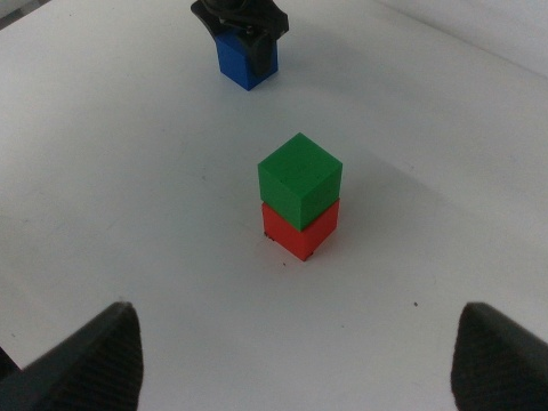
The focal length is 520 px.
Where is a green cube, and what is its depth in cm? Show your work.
Location: (300, 170)
Edge pixels: (271, 206), (327, 154)
Apparent size = sqrt((327 - 271)^2 + (206 - 154)^2) = 76 px
Actual size ≈ 6.4 cm
Distance from the camera = focal length * actual size / apparent size = 520 * 6.4 / 76 = 43.8 cm
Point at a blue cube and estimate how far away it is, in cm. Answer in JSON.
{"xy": [235, 66], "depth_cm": 58.1}
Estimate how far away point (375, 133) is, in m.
0.56
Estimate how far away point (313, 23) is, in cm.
66.2
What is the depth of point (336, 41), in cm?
64.2
